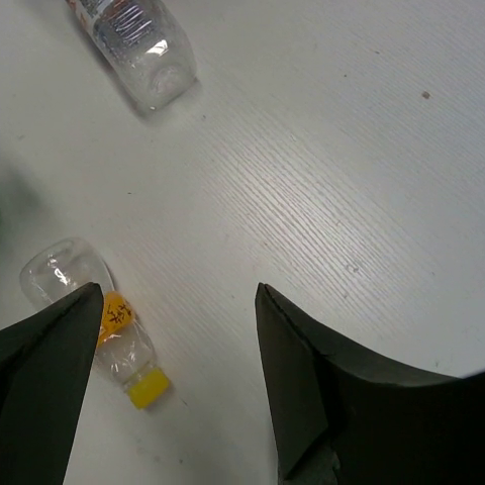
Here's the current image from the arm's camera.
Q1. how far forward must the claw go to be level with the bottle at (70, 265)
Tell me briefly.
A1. 4.9 inches or so.

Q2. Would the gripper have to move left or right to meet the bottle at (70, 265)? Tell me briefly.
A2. Should be left.

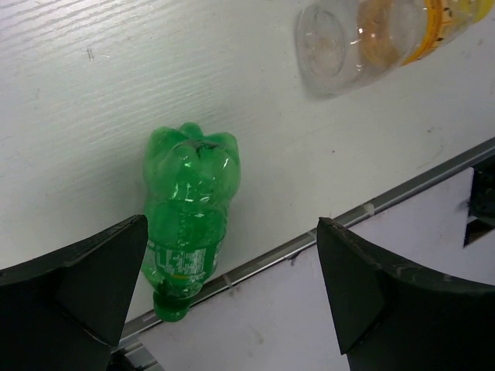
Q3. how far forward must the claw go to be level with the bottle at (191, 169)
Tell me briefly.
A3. 1.4 inches or so.

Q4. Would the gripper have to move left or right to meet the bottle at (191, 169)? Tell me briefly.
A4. Should be left.

